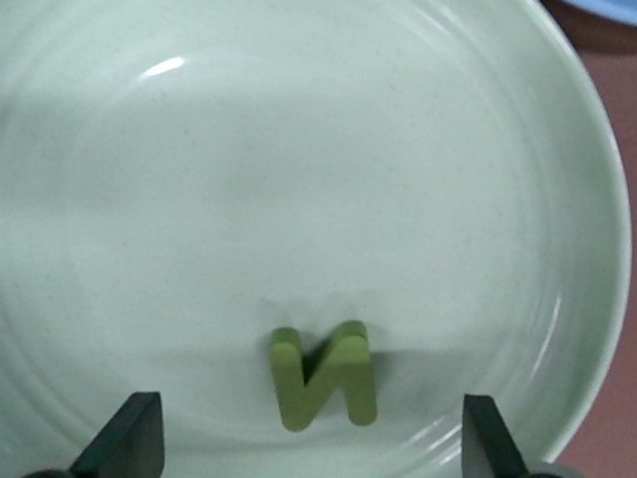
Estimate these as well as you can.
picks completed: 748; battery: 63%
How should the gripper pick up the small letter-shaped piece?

Close the jaws gently on its opposite sides and lift it straight up.

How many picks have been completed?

748 picks.

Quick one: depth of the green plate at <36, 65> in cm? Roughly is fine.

16 centimeters.

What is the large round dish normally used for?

Serving or holding food.

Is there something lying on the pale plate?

Yes, there is.

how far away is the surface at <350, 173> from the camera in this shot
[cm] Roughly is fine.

16 centimeters.

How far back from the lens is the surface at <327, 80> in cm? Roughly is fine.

16 centimeters.

